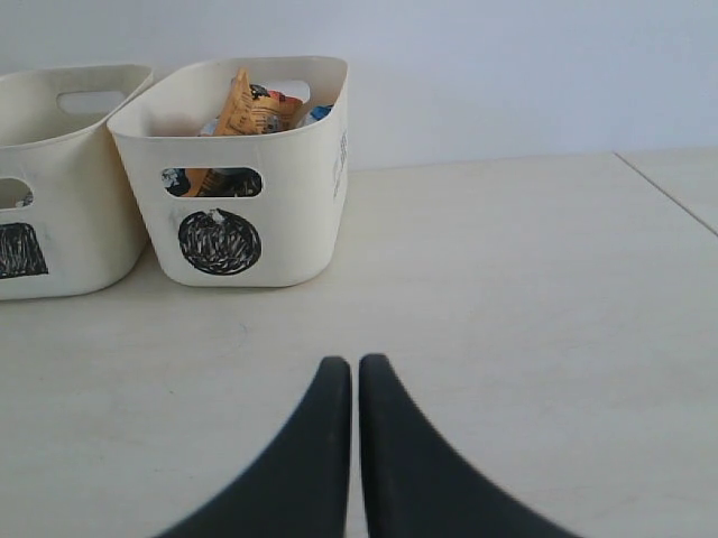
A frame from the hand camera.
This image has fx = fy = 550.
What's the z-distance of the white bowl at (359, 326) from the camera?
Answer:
I don't see a white bowl.
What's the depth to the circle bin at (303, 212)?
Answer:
In this image, the depth of the circle bin at (303, 212) is roughly 444 millimeters.
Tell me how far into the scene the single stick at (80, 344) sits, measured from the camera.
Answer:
The camera can't see the single stick from here.
